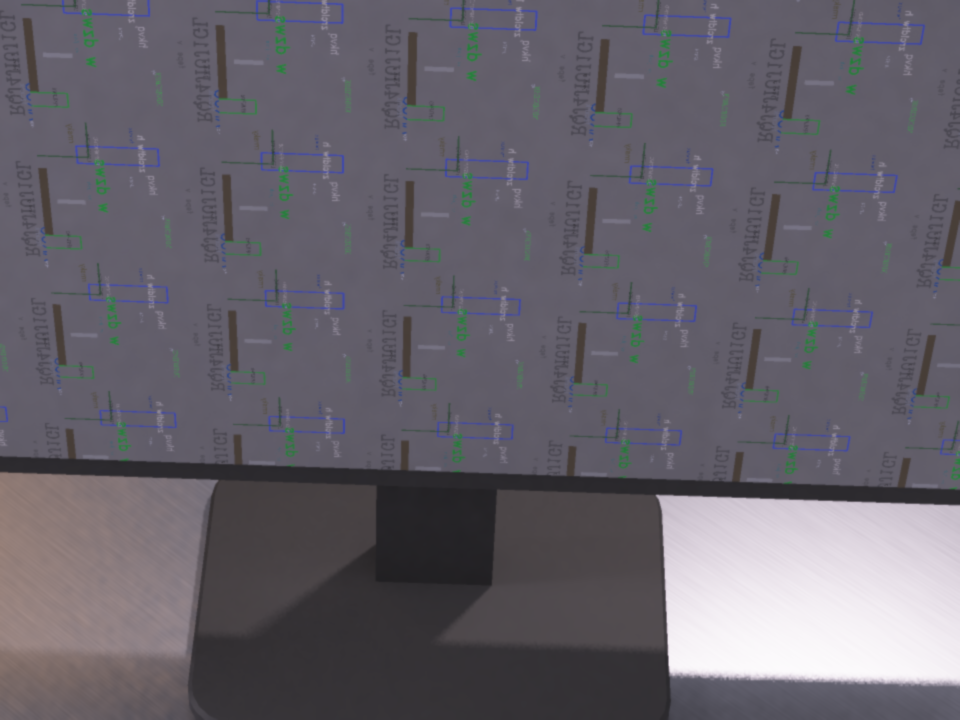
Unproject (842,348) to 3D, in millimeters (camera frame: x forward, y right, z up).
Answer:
(1136, 155, 5)

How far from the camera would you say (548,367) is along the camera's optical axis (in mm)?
1147

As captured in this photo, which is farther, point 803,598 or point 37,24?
point 803,598

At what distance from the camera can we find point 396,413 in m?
1.17

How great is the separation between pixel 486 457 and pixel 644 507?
0.460 ft

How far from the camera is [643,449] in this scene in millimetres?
1180

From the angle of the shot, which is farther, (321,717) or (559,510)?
(559,510)

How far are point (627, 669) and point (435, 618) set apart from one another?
9.3cm

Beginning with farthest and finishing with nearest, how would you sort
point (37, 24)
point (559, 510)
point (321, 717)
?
point (559, 510), point (321, 717), point (37, 24)

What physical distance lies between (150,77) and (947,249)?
33.3 centimetres

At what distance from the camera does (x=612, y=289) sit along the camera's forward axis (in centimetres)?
111.5

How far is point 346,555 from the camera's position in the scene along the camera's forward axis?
1269 millimetres

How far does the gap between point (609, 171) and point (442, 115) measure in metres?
0.07

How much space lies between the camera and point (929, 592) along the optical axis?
4.192ft

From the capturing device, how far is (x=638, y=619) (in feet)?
4.09

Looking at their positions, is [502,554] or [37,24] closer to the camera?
[37,24]

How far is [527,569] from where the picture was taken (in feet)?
4.16

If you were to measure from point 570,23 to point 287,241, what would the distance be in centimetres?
16.0

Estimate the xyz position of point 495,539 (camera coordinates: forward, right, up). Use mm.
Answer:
(1280, 7, -86)

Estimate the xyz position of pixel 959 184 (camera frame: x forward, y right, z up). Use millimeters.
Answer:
(1073, 193, 71)

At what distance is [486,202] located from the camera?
1.08m

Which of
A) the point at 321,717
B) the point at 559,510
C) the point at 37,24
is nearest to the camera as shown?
the point at 37,24

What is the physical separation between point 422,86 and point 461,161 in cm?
4.0
